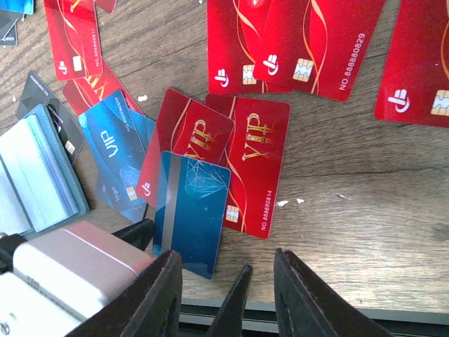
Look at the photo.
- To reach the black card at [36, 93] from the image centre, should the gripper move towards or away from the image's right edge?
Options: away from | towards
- away from
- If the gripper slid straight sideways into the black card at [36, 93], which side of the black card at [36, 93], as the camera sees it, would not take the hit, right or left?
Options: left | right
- left
